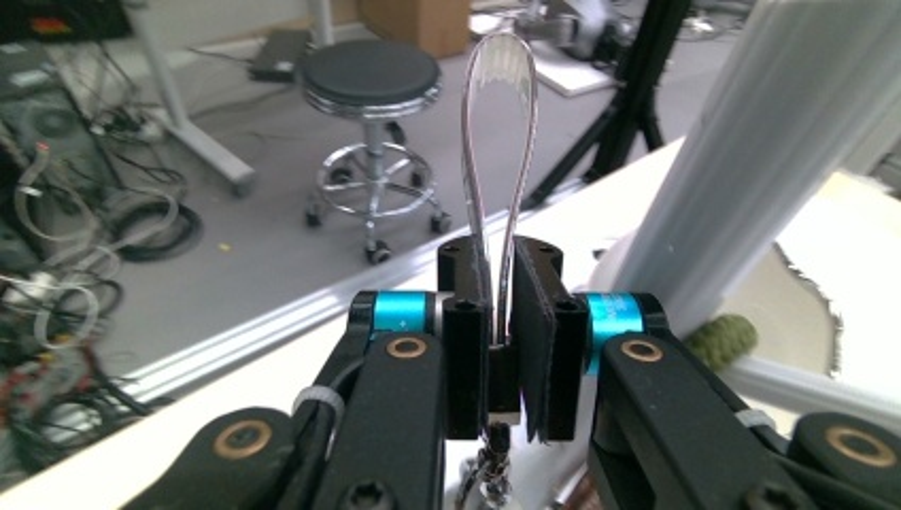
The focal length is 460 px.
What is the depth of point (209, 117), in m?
1.638
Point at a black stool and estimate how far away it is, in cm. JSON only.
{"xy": [370, 79], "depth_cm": 99.0}
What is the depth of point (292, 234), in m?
1.274
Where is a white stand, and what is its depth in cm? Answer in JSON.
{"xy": [190, 132], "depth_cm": 145.9}
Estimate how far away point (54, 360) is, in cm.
93.5
